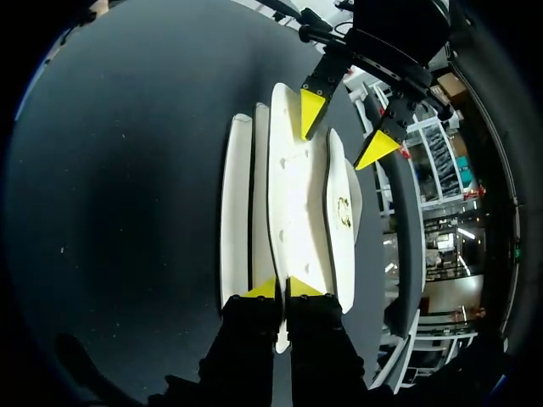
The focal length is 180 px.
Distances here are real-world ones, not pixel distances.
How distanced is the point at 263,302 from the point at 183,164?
118mm

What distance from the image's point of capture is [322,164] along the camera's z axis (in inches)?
5.95

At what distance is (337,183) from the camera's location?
0.147m

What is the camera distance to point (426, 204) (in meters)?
1.868

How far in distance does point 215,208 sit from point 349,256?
12.3 cm

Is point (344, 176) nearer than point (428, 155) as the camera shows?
Yes

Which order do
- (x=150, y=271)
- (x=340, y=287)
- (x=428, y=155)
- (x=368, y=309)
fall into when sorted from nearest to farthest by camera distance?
(x=150, y=271), (x=340, y=287), (x=368, y=309), (x=428, y=155)

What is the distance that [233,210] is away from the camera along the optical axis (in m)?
0.143

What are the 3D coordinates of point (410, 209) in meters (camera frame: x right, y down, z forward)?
(0.728, -0.004, 0.827)

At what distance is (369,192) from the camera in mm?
378

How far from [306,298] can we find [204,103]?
0.189 metres

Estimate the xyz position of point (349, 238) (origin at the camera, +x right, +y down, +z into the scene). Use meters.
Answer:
(0.063, 0.026, 0.156)

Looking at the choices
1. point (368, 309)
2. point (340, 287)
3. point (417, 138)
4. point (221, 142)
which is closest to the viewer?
point (340, 287)

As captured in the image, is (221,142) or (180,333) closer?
(180,333)

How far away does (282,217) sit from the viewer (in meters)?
0.107

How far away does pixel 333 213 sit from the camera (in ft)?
0.433

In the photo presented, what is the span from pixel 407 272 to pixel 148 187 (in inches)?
40.07

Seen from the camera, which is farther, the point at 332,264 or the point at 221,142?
the point at 221,142

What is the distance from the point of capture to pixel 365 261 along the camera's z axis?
304mm

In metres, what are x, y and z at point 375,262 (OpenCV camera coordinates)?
(0.203, 0.112, 0.339)

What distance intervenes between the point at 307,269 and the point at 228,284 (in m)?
0.063

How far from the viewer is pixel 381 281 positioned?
1.173 feet

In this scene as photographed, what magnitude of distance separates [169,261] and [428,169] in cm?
353.7
